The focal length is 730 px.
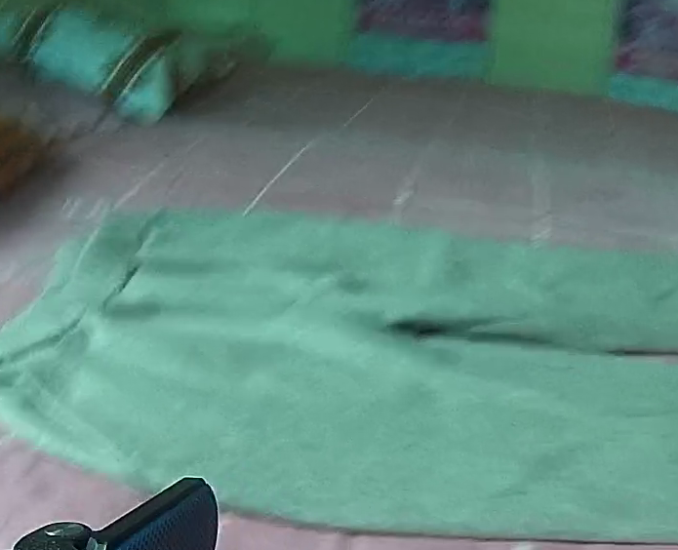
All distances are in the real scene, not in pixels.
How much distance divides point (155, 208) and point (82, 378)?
278mm

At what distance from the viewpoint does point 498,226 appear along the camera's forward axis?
2.078 feet

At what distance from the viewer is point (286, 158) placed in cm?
80.7

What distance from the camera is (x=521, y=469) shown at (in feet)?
1.097

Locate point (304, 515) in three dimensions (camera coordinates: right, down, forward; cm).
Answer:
(-1.7, 10.6, 31.5)

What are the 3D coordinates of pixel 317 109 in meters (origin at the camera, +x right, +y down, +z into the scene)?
(-0.034, -0.234, 1.031)

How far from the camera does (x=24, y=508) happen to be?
1.020 ft

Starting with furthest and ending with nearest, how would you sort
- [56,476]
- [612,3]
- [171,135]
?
[612,3]
[171,135]
[56,476]

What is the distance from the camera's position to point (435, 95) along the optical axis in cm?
115.9

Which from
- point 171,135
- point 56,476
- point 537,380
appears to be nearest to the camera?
point 56,476

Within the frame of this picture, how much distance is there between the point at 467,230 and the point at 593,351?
21.7 centimetres

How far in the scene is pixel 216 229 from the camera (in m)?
0.606

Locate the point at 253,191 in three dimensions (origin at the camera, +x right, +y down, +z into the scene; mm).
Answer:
(-83, -80, 705)

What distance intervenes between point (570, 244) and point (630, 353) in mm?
182

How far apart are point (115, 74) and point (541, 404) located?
36.83 inches

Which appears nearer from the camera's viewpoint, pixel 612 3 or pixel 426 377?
pixel 426 377

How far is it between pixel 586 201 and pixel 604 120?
439 millimetres

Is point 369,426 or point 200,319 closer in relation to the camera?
point 369,426

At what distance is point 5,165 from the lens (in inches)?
29.60

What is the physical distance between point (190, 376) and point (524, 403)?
18.4 centimetres

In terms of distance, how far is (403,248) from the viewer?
0.578 metres

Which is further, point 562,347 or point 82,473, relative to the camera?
point 562,347

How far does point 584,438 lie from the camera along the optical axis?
13.77 inches
